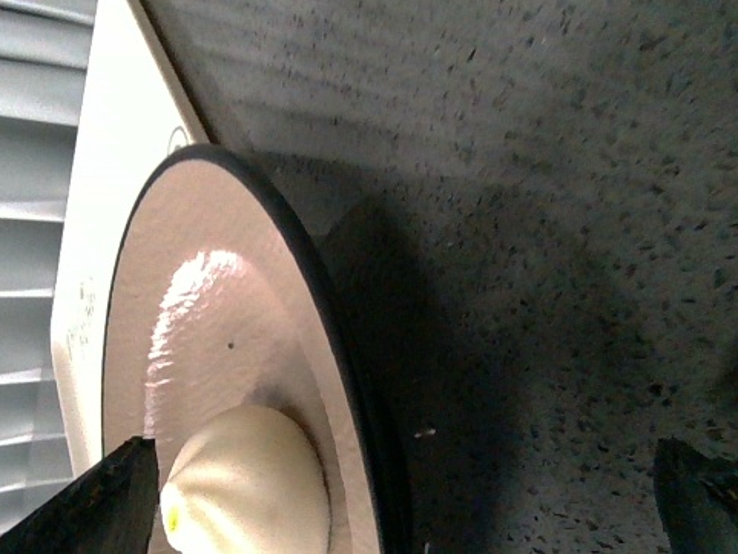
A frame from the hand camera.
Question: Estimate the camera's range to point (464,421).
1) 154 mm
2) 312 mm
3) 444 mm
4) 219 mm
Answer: 1

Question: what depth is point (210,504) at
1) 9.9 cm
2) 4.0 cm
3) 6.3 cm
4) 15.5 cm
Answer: 4

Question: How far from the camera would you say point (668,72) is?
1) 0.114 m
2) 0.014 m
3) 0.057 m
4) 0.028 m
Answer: 1

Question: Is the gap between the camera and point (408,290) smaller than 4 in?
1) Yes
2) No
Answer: 2

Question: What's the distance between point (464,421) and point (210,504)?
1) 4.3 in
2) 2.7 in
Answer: 2

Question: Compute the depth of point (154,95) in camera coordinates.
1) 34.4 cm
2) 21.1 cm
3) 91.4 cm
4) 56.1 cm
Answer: 1

